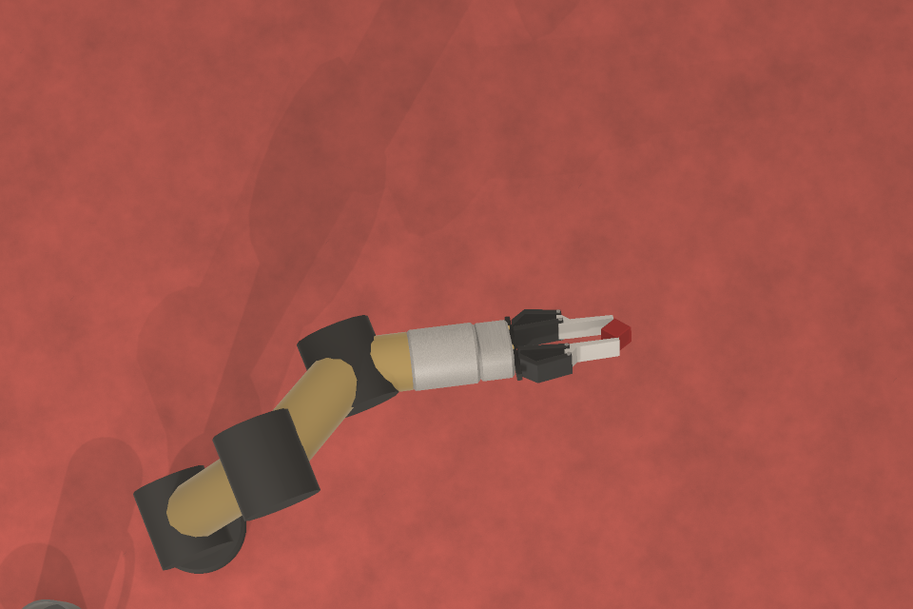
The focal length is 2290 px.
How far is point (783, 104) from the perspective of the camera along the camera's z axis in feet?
9.413

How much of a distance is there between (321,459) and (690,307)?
19.37 inches

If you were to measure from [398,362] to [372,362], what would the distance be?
0.094 ft

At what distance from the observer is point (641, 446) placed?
2.801 m

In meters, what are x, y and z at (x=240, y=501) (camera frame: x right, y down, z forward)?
(-0.227, 0.207, 2.398)

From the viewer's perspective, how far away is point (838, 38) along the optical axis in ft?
9.457

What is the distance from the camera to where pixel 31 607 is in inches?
105.67

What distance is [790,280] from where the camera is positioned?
283.5 cm

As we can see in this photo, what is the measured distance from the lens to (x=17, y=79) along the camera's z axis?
112.87 inches

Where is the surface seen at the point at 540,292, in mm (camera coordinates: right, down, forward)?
(104, -15, 2830)

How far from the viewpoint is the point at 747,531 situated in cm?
278.6

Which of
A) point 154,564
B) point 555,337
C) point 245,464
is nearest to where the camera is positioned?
point 245,464

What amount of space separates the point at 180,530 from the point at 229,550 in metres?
0.201

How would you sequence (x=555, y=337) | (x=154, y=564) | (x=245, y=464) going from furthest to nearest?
1. (x=154, y=564)
2. (x=555, y=337)
3. (x=245, y=464)

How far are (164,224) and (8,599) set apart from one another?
0.496m

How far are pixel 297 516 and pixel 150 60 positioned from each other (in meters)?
0.602

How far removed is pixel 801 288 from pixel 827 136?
19.7 centimetres

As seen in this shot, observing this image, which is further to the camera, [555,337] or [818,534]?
[818,534]

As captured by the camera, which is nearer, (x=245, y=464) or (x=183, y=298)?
(x=245, y=464)

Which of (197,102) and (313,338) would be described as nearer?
(313,338)

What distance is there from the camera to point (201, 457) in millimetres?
2796

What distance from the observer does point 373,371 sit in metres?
2.528

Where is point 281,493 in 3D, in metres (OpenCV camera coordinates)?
(-0.181, 0.196, 2.376)
